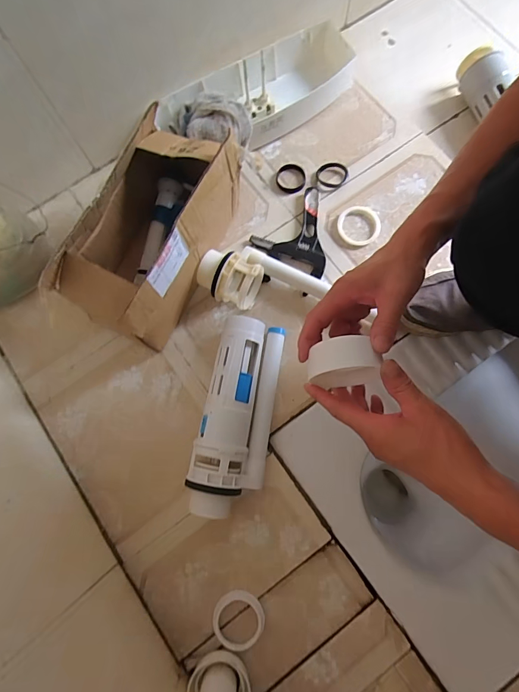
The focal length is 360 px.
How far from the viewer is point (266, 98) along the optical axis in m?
0.647

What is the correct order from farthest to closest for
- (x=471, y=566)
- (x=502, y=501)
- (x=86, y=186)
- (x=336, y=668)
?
(x=86, y=186) → (x=471, y=566) → (x=336, y=668) → (x=502, y=501)

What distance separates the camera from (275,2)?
65.1cm

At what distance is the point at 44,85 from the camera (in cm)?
50.3

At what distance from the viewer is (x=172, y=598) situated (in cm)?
51.4

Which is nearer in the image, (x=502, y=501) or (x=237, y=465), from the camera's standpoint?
(x=502, y=501)

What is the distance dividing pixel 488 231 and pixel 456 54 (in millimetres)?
743

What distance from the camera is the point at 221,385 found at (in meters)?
0.512

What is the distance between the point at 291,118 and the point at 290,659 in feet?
2.812

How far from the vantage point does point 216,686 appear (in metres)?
0.456

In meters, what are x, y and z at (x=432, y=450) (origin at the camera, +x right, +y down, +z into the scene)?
(0.150, 0.090, 0.310)

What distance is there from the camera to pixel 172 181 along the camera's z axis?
60.2 cm

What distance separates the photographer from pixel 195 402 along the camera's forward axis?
56.7cm

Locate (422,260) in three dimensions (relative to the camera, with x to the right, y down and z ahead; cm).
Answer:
(16.0, -8.4, 35.3)

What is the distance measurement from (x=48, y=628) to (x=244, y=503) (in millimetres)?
265

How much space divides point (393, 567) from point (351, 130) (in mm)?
751

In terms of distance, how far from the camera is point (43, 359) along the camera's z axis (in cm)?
59.3

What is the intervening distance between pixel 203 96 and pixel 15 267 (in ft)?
1.413

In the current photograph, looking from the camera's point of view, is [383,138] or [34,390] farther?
[383,138]

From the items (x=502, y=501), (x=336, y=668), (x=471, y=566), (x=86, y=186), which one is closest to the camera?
(x=502, y=501)

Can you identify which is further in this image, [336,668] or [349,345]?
[336,668]

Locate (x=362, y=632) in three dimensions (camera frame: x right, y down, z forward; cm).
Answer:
(14.2, 39.7, 49.7)

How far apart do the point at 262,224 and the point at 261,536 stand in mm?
508
